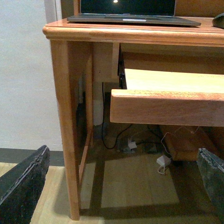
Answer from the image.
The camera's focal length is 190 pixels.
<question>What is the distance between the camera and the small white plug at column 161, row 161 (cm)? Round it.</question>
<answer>97 cm.</answer>
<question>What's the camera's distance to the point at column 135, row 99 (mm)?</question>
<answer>264 mm.</answer>
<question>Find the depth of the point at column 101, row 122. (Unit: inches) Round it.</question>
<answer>42 in.</answer>
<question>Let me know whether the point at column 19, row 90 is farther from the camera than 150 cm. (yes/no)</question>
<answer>No.</answer>
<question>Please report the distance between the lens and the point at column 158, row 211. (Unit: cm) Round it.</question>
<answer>79 cm.</answer>
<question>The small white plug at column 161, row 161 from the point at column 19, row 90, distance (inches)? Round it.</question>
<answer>30 in.</answer>
